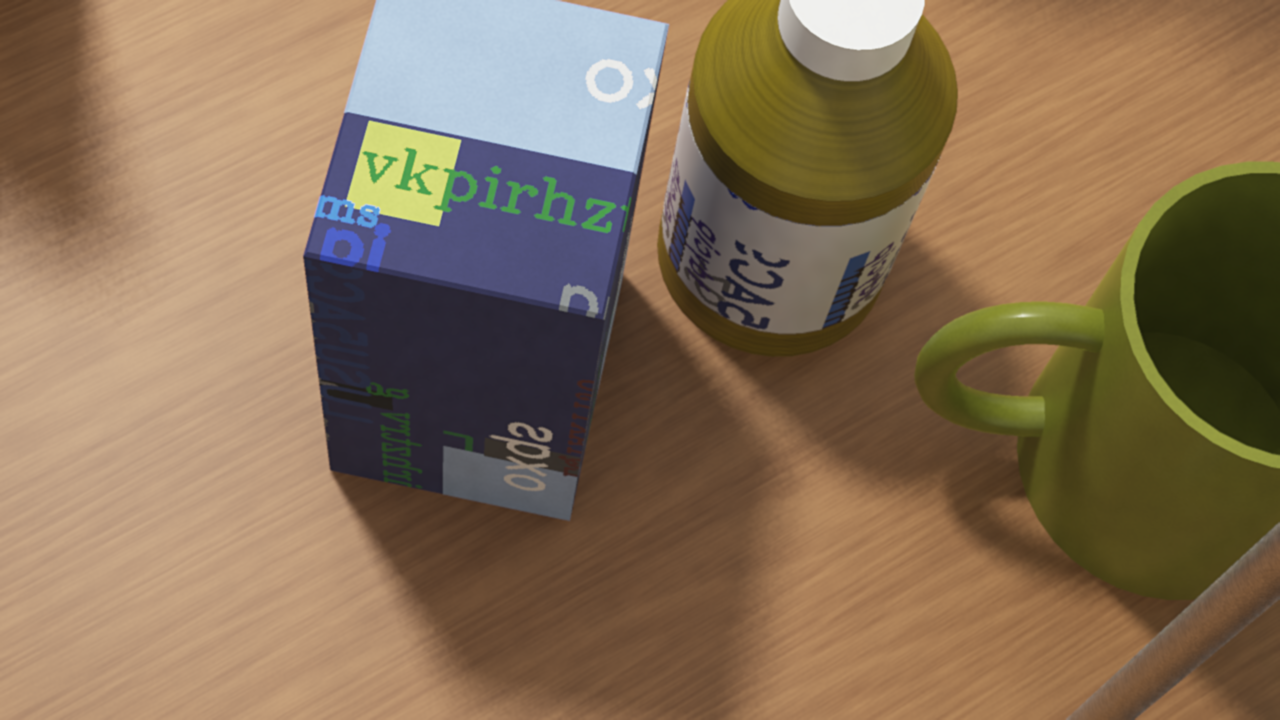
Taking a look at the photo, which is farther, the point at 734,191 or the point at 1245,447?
the point at 734,191

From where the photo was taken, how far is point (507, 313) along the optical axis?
0.434 meters

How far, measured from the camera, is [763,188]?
0.485m

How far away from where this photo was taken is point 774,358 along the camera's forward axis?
56.2 centimetres

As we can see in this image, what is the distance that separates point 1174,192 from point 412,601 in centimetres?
20.7

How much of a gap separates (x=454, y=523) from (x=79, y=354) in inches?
4.17

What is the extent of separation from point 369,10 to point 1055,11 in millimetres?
196

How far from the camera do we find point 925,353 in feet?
1.652

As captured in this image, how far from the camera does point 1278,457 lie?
461mm

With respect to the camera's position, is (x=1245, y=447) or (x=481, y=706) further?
(x=481, y=706)

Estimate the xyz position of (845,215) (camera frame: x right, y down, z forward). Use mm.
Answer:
(47, -33, 490)

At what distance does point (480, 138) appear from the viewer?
441mm

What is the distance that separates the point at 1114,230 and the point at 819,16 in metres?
0.164

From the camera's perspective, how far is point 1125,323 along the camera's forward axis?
18.54 inches

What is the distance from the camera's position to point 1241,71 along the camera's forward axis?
61.1 cm

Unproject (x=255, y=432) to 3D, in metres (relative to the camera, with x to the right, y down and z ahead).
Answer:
(-0.097, 0.018, 0.541)

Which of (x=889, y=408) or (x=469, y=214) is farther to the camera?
(x=889, y=408)
